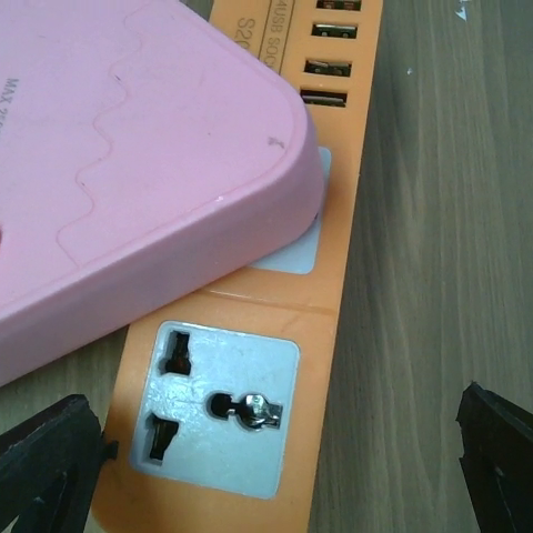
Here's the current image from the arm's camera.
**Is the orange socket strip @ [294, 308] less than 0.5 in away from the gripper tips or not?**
no

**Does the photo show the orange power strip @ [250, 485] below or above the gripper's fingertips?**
below

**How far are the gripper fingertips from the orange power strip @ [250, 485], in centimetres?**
1.5

